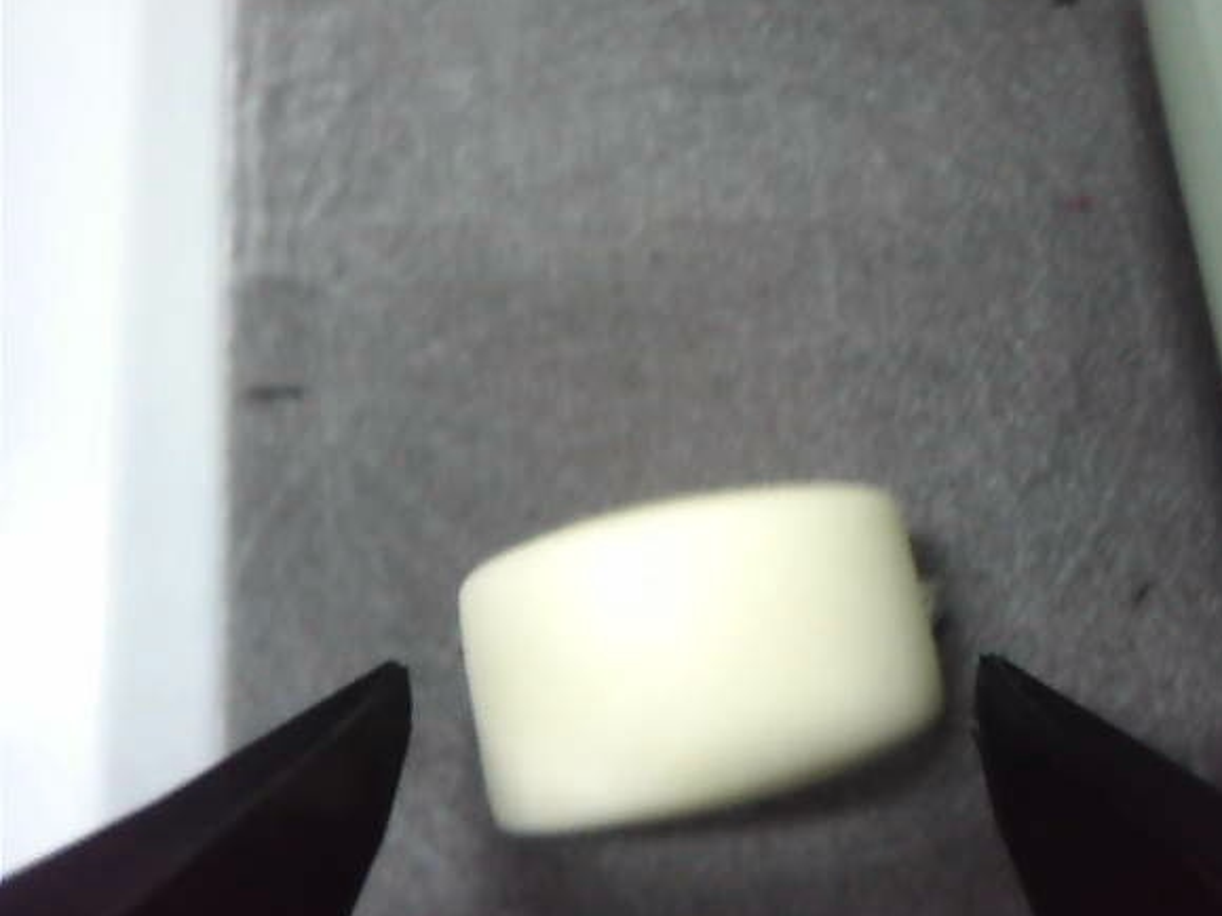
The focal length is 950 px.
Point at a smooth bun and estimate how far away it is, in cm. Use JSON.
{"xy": [701, 653], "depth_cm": 11.4}
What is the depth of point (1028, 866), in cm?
10.8
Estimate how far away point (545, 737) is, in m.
0.12
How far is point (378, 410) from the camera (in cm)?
15.6
